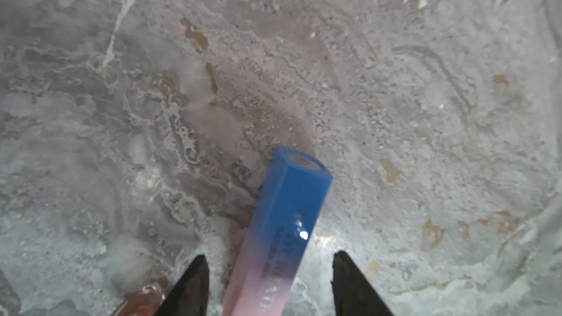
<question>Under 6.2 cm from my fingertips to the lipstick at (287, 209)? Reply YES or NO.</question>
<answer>YES.</answer>
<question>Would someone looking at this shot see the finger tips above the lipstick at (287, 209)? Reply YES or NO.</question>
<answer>NO.</answer>
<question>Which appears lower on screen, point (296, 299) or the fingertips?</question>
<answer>Point (296, 299).</answer>
